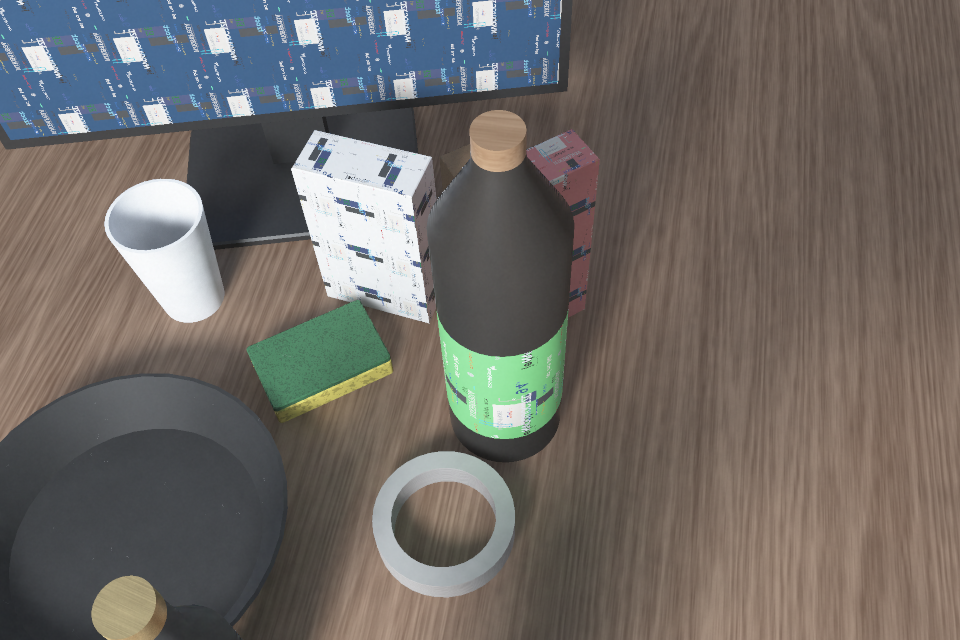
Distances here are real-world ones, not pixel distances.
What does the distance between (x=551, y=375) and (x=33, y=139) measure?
1.689ft

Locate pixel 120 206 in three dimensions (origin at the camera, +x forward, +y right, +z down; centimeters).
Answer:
(75.5, -28.5, -9.0)

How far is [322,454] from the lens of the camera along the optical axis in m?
0.74

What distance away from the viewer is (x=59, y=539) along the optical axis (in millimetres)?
708

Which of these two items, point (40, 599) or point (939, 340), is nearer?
point (40, 599)

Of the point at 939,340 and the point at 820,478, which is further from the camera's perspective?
the point at 939,340

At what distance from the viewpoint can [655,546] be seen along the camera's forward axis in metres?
0.69

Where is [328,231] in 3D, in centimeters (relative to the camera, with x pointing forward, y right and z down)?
(74.6, -11.9, -6.9)

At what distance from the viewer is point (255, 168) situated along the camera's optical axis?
0.90 metres

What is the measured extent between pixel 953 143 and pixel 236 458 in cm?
71.4

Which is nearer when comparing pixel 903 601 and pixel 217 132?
pixel 903 601

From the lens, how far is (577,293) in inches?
30.89

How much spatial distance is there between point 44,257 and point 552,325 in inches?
20.35

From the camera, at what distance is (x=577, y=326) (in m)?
0.80

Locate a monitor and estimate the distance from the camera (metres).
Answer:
[265, 81], 0.810 metres

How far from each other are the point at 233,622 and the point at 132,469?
0.573 ft

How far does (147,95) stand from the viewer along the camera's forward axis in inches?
31.82

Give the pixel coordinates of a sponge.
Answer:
(320,360)

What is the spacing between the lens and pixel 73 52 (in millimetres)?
764
